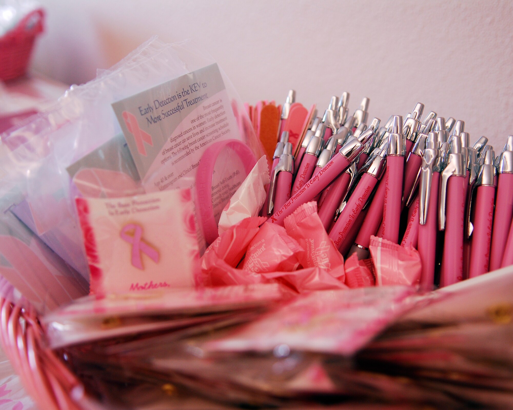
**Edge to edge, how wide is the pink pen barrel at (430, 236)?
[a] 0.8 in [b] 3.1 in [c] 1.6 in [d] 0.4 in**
d

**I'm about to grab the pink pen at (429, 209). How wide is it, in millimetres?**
11 mm

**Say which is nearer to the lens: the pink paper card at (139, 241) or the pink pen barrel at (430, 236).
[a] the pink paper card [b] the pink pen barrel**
a

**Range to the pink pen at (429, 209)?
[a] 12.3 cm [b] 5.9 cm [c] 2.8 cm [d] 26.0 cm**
d

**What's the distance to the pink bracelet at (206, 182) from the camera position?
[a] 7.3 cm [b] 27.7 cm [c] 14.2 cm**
b

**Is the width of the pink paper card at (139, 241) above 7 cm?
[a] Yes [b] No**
b

